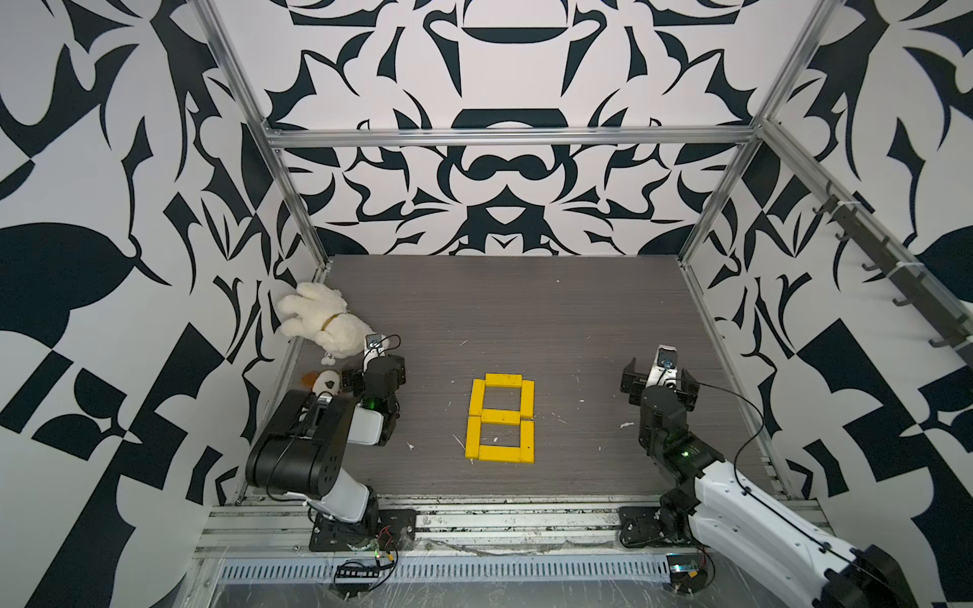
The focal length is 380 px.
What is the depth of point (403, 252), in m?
1.250
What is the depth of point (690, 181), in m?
1.061
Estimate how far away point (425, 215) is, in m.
1.150
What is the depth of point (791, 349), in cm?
85.1
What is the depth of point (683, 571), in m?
0.723
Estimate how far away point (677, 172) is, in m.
1.051
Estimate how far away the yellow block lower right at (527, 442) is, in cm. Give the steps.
Physical size ≈ 9.0 cm
Endpoints: (527, 421), (527, 463)
Size in pixels = 463 - 421 = 42 px
Depth = focal length * physical size / size in pixels = 380 * 9.0 / 42 = 81.4 cm
